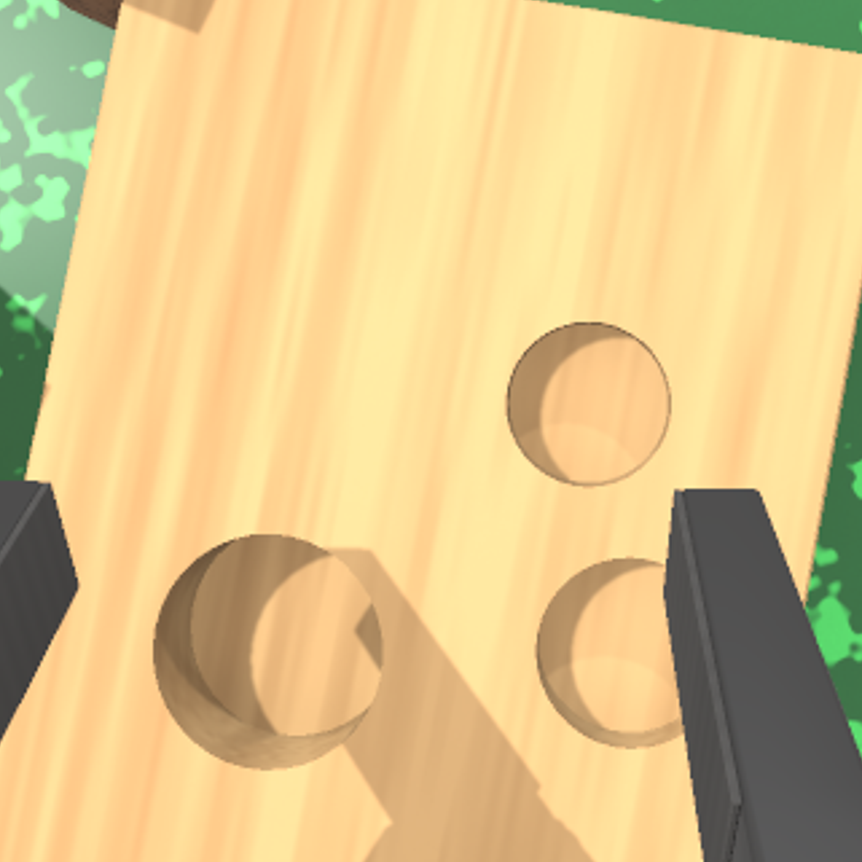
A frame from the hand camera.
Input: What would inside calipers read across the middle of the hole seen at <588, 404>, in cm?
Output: 2
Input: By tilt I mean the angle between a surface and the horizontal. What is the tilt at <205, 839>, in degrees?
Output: 0
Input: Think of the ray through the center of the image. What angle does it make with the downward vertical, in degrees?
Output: 9
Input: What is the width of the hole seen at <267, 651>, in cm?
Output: 3
